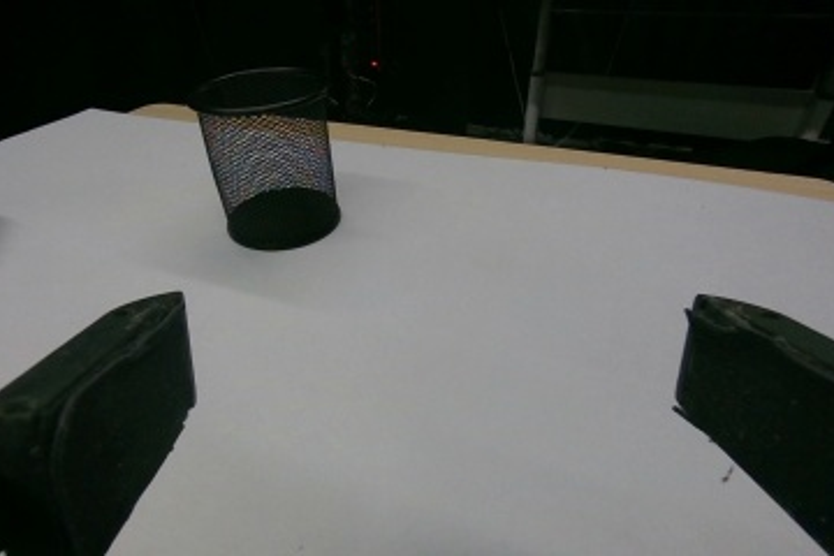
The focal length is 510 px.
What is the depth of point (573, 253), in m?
0.324
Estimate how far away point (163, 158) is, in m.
0.482
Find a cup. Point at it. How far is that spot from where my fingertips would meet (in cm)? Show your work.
Where the fingertips would meet: at (428, 306), depth ≈ 11.2 cm
Cup: at (272, 156), depth ≈ 30.4 cm
Ahead = object depth − fingertip depth = 30.4 − 11.2 = 19.2 cm
Right of the fingertips ≈ -7.9 cm
Down from the fingertips ≈ -7.9 cm
Straight-line distance = √(ahead² + right² + down²) = √(19.2² + (-7.9)² + (-7.9)²) = 22.2 cm
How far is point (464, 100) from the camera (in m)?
1.852
